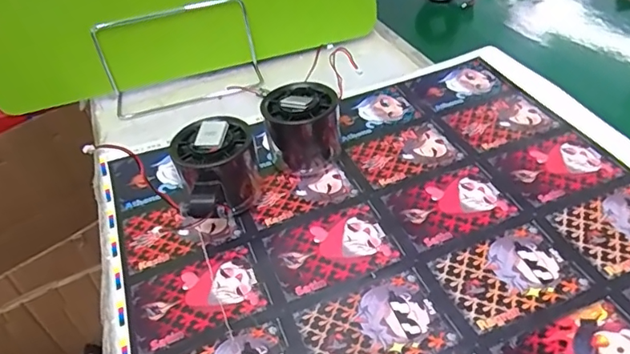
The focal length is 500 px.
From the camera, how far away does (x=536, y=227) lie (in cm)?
32.9

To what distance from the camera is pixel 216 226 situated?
360 millimetres

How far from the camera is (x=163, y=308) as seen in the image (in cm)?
31.1

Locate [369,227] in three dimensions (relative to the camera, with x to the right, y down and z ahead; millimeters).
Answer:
(37, 35, 343)

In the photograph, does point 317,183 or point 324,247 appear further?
point 317,183

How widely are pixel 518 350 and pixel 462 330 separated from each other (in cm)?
3.0

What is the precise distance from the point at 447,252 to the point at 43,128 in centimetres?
88.1

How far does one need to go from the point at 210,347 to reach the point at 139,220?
0.133 m

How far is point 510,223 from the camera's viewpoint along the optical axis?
1.097 feet

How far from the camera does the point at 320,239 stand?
0.341 metres

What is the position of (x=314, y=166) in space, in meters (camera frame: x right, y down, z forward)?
(0.000, -0.009, 0.394)

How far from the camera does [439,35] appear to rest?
2.246 ft

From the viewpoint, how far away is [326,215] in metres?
0.357

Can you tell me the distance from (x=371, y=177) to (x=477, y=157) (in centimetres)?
8.4

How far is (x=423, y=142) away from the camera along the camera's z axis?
0.405 m

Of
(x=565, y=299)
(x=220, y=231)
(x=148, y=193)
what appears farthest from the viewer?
(x=148, y=193)

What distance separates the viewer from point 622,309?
0.281m

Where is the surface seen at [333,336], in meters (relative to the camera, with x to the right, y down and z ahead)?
(0.010, 0.092, 0.285)

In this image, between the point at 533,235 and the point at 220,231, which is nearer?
the point at 533,235

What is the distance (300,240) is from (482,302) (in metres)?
0.123

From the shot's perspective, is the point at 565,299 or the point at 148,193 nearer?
the point at 565,299

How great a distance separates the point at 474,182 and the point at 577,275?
0.094m

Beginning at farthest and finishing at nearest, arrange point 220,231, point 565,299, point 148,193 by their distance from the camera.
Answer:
1. point 148,193
2. point 220,231
3. point 565,299
